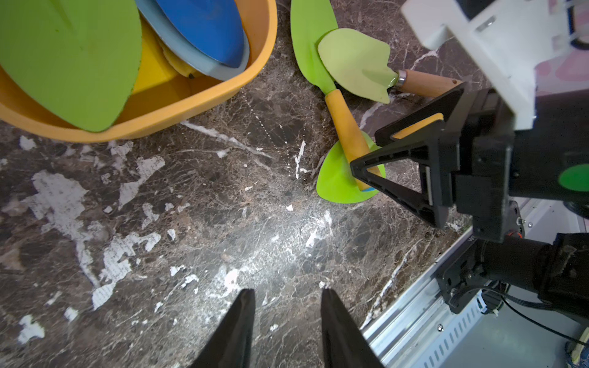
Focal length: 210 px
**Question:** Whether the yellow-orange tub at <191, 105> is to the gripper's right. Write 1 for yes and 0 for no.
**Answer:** 0

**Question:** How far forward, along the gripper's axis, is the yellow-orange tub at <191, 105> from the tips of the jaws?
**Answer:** I'd say 65 millimeters.

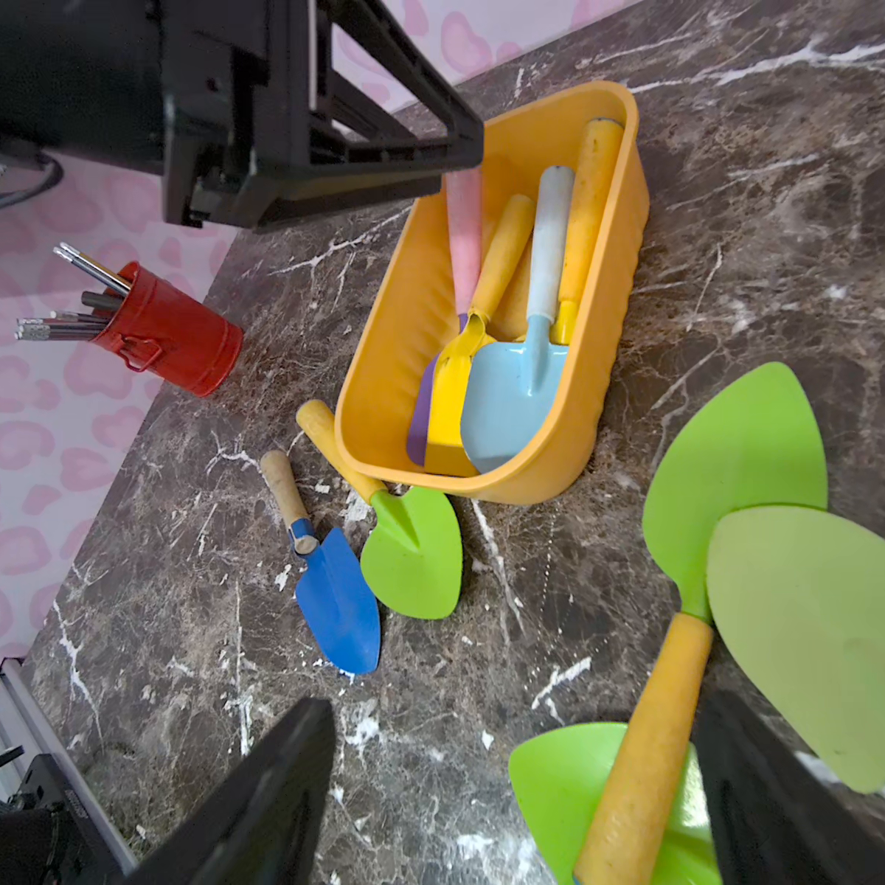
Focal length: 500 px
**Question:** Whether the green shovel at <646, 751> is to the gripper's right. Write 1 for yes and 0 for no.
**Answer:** 1

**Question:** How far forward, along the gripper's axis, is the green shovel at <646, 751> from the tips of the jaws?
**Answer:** I'd say 55 millimeters.

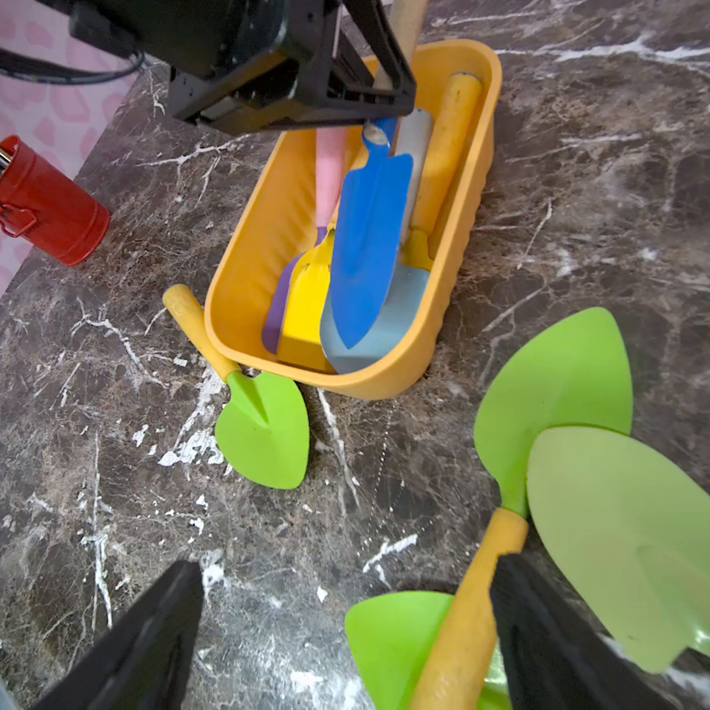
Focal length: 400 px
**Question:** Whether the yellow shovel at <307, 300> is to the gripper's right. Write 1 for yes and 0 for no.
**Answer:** 0

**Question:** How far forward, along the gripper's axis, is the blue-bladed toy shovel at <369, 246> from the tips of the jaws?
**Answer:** I'd say 178 millimeters.

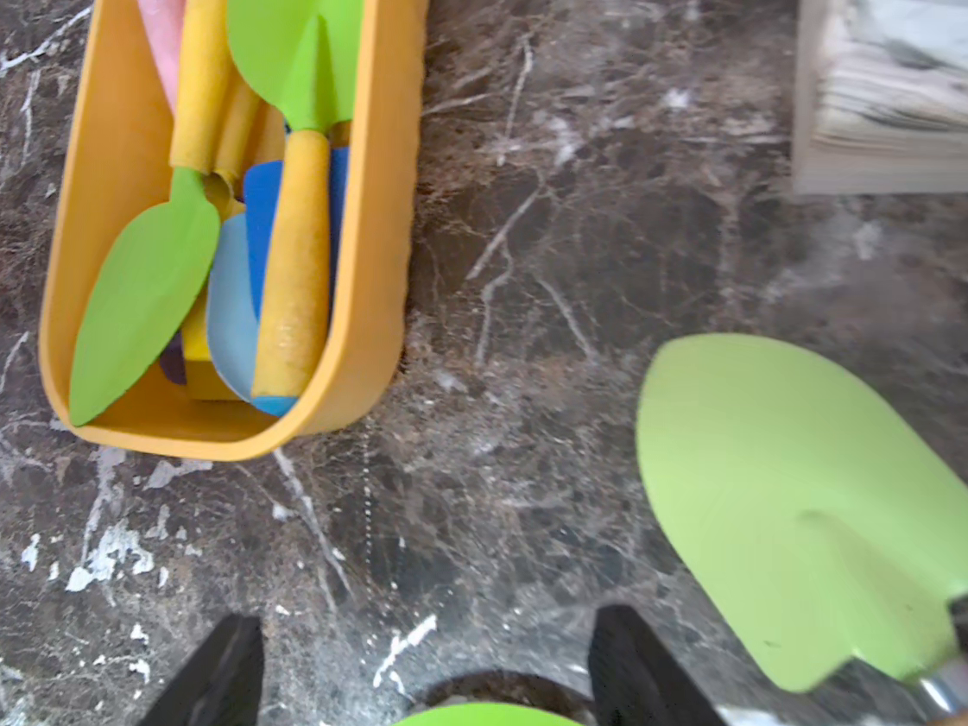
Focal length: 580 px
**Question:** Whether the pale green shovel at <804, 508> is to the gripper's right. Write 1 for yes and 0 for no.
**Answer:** 1

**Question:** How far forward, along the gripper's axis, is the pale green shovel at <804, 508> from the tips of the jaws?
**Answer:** I'd say 71 millimeters.

